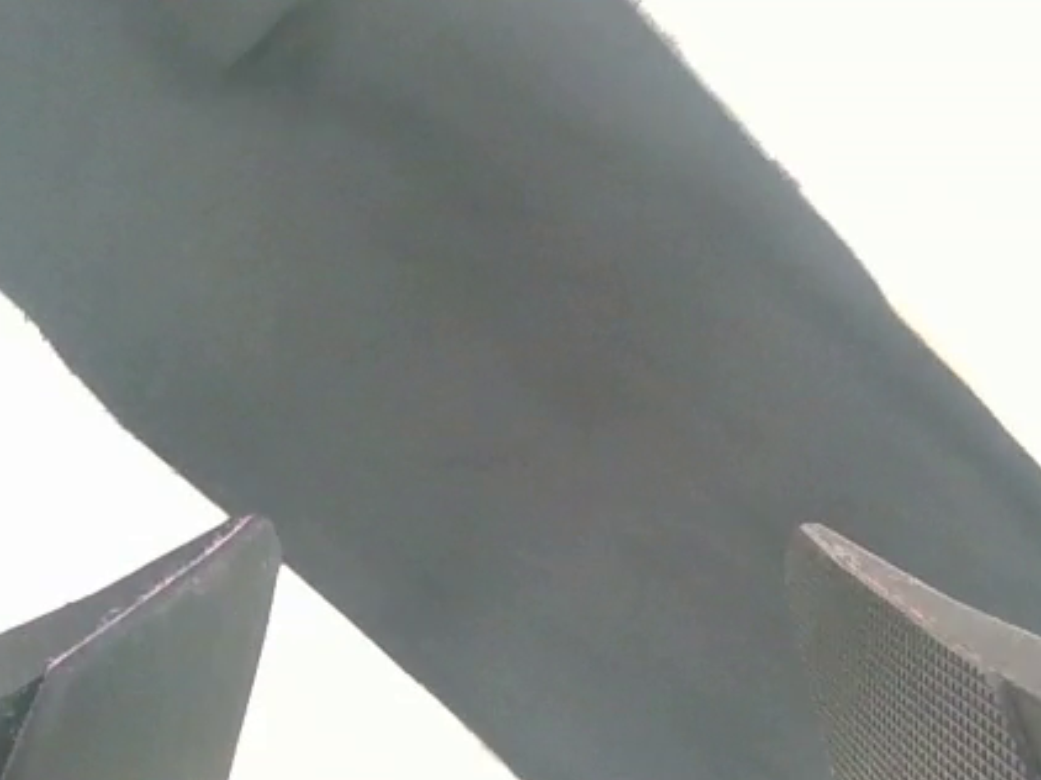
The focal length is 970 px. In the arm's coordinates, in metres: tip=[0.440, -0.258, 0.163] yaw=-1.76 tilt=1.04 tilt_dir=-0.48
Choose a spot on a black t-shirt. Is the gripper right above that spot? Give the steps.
Black t-shirt: pixel (504, 393)
Where the gripper would land: (311, 530)
Error right in the picture ≈ 0.061 m
Error up in the picture ≈ 0.044 m
Picture right, in the arm's axes = (cos(yaw), sin(yaw)) = (cos(-1.76), sin(-1.76)) = (-0.188, -0.982)
Picture up, in the arm's axes = (-sin(yaw), cos(yaw)) = (0.982, -0.188)
Move = error right · picture right + error up · picture up = 0.061 · (-0.188, -0.982) + 0.044 · (0.982, -0.188) = (0.032, -0.068) m
Goal = tip + move = (0.440, -0.258) + (0.032, -0.068) = (0.472, -0.326) m
Distance to move = √(0.032² + (-0.068)²) = 0.075 m
Lined up (within 0.02 m)? 0.075 ≥ 0.02, so no
